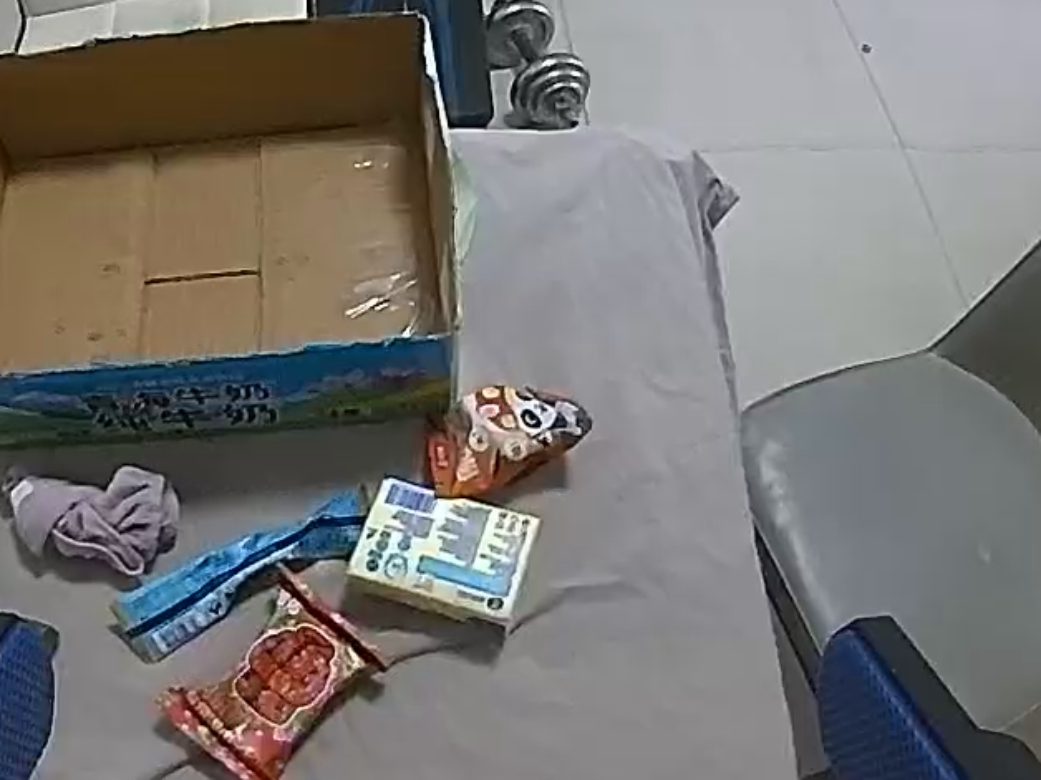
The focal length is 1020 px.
[request] Should a rope on the purple cloth seen at (96, 512) be pulled leftwards to centre it in the frame?
A. no B. yes
[reply] A
[request] If the orange packet seen at (503, 438) and the red packet seen at (275, 686) swapped places, on which side of the orange packet seen at (503, 438) would the red packet seen at (275, 686) then be in the image, left or right?
A. left B. right
[reply] B
[request] If the red packet seen at (275, 686) slid steadily rightward across the picture while the orange packet seen at (503, 438) stayed put, would their side-to-side gap shrink at first?
A. no B. yes
[reply] B
